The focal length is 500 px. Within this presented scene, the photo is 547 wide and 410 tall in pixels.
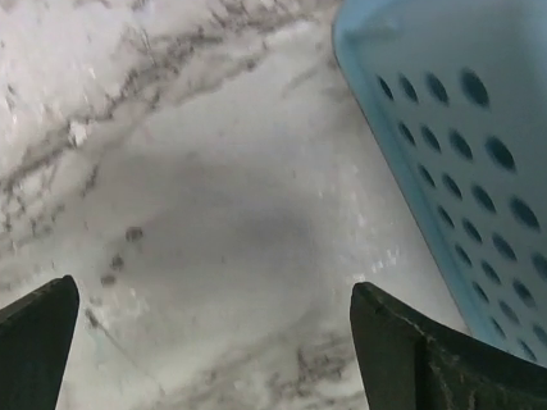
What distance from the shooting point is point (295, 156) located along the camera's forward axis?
0.166 m

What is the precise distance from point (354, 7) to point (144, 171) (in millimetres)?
82

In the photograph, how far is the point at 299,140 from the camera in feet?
0.541

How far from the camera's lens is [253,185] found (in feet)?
0.546

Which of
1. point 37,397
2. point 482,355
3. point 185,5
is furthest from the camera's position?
point 185,5

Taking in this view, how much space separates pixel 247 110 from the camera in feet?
0.527

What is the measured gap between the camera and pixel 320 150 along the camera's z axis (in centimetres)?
16.7

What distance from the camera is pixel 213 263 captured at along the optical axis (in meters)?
0.171

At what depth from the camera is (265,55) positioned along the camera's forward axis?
0.516 feet

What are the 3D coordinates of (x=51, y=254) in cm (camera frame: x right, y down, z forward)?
(-7.5, 1.7, 16.3)

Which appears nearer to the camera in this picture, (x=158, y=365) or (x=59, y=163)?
(x=59, y=163)

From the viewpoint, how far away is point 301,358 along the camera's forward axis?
18.5cm

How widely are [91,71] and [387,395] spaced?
123mm

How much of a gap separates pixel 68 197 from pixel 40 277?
3.0cm

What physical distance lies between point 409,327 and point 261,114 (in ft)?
0.275

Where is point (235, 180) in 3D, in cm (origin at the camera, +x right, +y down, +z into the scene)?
(-1.3, -0.8, 16.5)

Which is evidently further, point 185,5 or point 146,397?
point 146,397

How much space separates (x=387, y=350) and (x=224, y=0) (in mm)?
109

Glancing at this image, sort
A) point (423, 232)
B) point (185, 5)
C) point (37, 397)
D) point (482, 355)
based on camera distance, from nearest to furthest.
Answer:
point (482, 355) → point (37, 397) → point (185, 5) → point (423, 232)

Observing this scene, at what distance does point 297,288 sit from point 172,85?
8.1 cm

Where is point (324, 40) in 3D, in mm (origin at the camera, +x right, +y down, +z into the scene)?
(15, -50, 158)

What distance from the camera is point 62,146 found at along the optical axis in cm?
15.6
